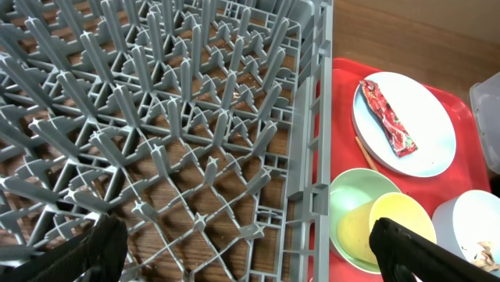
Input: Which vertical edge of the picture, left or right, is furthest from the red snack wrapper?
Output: left
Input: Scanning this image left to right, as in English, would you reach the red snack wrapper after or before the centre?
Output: after
